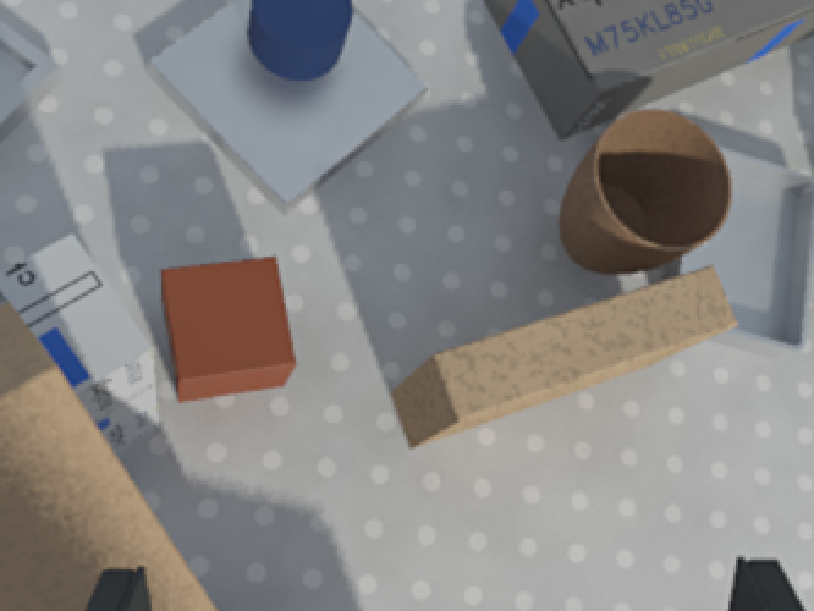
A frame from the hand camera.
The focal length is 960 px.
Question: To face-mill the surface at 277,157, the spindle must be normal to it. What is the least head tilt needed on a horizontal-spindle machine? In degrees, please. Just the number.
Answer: 90

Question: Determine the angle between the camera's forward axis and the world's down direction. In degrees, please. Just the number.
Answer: 21

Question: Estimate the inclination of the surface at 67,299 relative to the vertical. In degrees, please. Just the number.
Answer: 90

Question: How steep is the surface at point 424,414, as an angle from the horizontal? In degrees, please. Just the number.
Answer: 90

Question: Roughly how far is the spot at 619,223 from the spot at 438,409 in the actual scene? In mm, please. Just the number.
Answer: 86

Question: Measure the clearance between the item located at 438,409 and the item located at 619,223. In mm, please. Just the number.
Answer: 8

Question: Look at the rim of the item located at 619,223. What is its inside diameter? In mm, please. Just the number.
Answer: 48

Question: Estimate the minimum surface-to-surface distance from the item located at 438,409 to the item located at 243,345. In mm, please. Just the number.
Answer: 36

